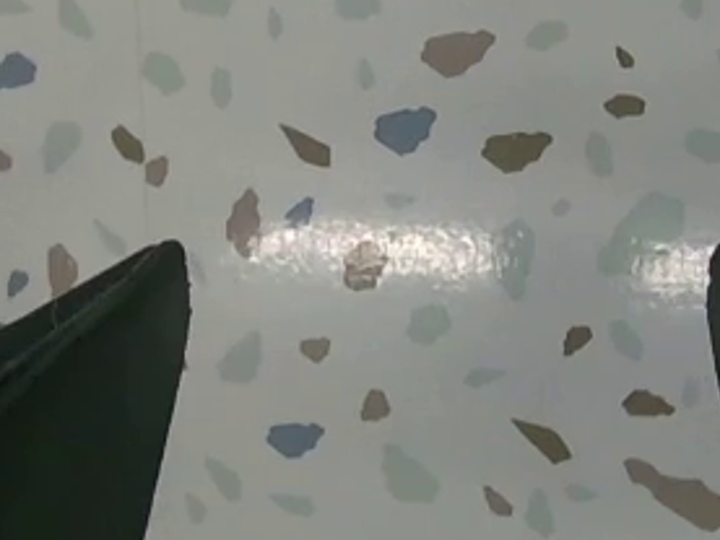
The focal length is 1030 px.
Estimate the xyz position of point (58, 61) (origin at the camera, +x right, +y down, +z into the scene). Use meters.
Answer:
(-0.094, -0.066, 0.323)

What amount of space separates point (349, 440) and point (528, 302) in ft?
0.237

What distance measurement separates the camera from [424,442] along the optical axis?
11.89 inches

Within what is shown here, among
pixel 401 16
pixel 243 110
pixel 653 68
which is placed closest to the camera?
pixel 653 68

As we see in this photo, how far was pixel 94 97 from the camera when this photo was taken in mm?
320

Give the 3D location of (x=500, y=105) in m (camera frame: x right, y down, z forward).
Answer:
(0.037, -0.044, 0.268)

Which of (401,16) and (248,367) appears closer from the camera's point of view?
(401,16)

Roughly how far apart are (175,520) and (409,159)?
0.147 metres

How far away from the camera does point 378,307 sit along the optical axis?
297 millimetres

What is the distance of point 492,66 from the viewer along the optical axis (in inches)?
10.46

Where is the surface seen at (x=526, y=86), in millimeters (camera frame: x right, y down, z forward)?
(44, -48, 263)

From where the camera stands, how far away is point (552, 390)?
11.09 inches

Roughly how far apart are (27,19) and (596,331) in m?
0.199

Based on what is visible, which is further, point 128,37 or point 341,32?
point 128,37

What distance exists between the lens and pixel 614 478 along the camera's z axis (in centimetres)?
28.1

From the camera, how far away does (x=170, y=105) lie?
31.0 cm

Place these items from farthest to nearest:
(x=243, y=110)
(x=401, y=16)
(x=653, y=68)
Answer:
(x=243, y=110) → (x=401, y=16) → (x=653, y=68)

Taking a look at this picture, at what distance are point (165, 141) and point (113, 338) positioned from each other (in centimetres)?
20.1

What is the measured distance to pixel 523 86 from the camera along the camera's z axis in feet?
0.865

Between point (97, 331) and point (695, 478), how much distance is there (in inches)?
7.91

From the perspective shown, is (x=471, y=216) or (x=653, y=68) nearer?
(x=653, y=68)

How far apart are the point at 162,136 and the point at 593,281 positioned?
136 millimetres

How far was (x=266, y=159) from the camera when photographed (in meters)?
0.301
